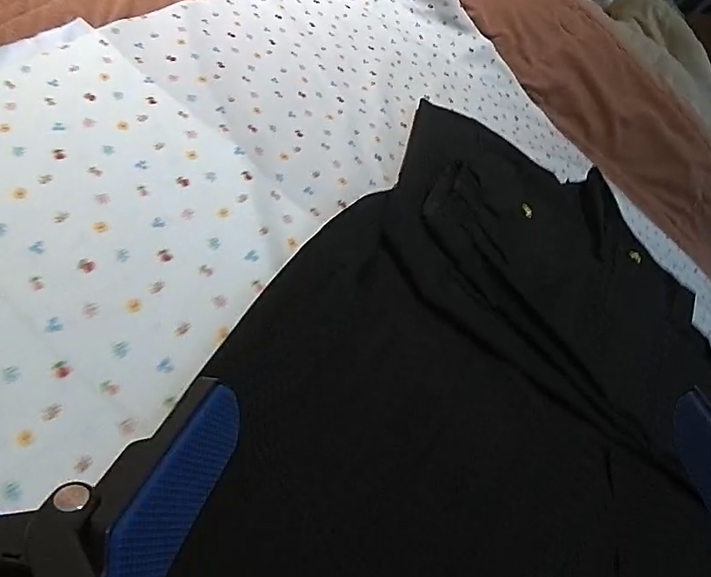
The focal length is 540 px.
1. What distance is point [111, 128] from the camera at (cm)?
I'd estimate 27.6 cm.
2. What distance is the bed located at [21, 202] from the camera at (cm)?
I'd estimate 22.1 cm.
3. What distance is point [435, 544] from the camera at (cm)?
I'd estimate 22.5 cm.
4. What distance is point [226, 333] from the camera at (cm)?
I'd estimate 25.6 cm.
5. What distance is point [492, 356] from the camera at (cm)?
I'd estimate 34.8 cm.
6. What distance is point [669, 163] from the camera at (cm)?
I'd estimate 73.4 cm.
